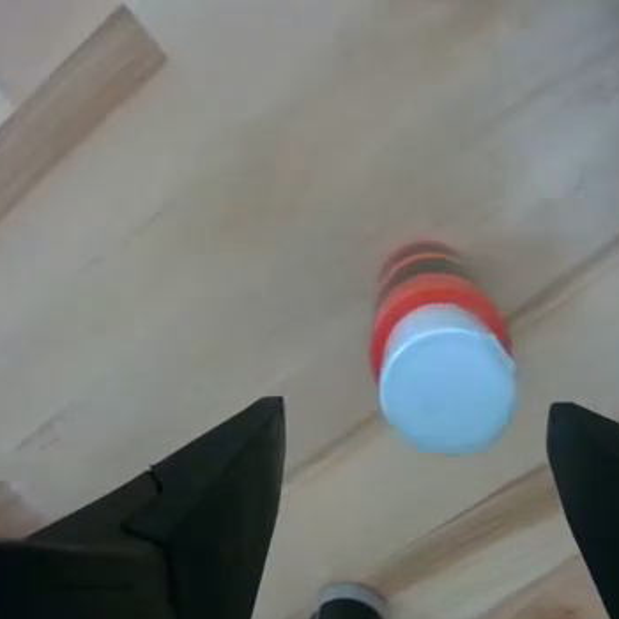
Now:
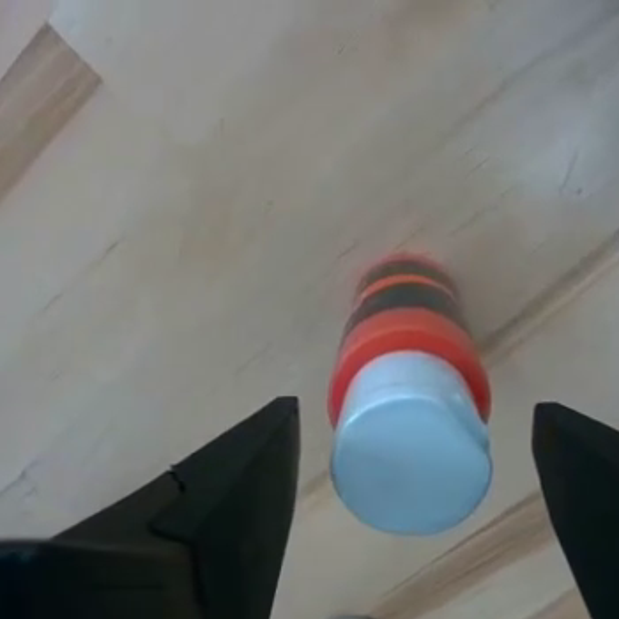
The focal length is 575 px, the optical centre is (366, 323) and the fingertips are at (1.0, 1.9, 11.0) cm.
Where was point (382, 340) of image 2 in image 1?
[418, 296]
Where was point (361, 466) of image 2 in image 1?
[408, 394]
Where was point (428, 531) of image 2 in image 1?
[463, 451]
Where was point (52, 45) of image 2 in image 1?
[126, 22]
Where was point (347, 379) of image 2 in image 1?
[387, 327]
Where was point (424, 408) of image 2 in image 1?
[462, 339]
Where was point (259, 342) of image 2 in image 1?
[287, 312]
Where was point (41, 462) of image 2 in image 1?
[65, 415]
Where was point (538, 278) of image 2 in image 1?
[546, 272]
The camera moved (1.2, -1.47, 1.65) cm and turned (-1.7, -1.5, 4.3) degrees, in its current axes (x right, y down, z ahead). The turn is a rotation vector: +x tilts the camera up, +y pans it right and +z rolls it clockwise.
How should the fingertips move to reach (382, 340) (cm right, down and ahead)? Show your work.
In image 1: (418, 296)
Lens distortion: small
Corrected for the turn = (418, 296) rotated by (1.7, 1.5, -4.3) degrees = (430, 274)
Parallax in y = 274 − 340 = -66 px
Pixels from centre = 274 − 323 = -49 px
Depth = (focal length × move down − pixels from centre × move ahead) ÷ parallax = (575 × (-1.47) − (-49) × 1.65) ÷ (-66) = (-845.25 − (-80.85)) ÷ (-66) = -764.4 ÷ (-66) = 11.6 cm
Right of the camera = (x − centre x) × depth ÷ focal length = (382 − 366) × 11.6 ÷ 575 = 0.3 cm
Down from the camera = (y − centre y) × depth ÷ focal length = (340 − 323) × 11.6 ÷ 575 = 0.3 cm
From the fingertips = (right, down, depth) − fingertips = (0.3, 0.3, 11.6) − (1.0, 1.9, 11.0) = (-0.7, -1.6, 0.6) cm
Between the fingers? maybe
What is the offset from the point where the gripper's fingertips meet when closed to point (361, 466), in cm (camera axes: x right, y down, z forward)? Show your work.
In image 1: (408, 394)
Lens distortion: small
Corrected for the turn = (408, 394) rotated by (1.7, 1.5, -4.3) degrees = (428, 373)
Parallax in y = 373 − 466 = -93 px
Pixels from centre = 373 − 323 = 50 px
Depth = (focal length × move down − pixels from centre × move ahead) ÷ parallax = (575 × (-1.47) − 50 × 1.65) ÷ (-93) = (-845.25 − 82.5) ÷ (-93) = -927.75 ÷ (-93) = 10.0 cm
Right of the camera = (x − centre x) × depth ÷ focal length = (361 − 366) × 10.0 ÷ 575 = -0.1 cm
Down from the camera = (y − centre y) × depth ÷ focal length = (466 − 323) × 10.0 ÷ 575 = 2.5 cm
From the fingertips = (right, down, depth) − fingertips = (-0.1, 2.5, 10.0) − (1.0, 1.9, 11.0) = (-1.1, 0.6, -1.0) cm
Between the fingers? yes
